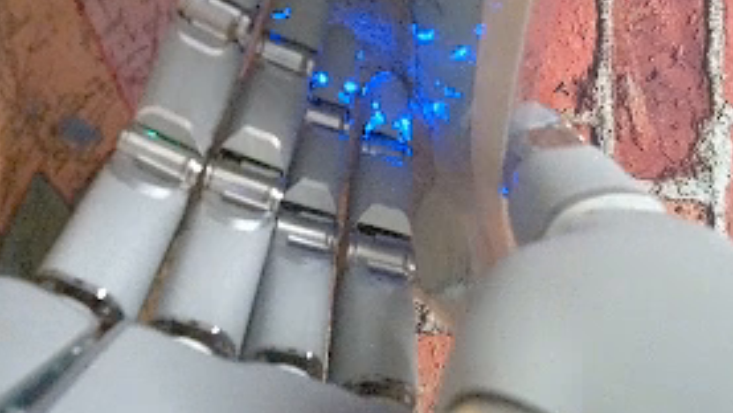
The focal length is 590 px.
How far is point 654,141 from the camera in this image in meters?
0.41

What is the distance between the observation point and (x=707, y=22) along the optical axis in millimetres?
412

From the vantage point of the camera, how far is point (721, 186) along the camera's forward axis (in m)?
0.40

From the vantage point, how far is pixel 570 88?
1.399ft

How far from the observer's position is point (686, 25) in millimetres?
414

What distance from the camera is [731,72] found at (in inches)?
15.99
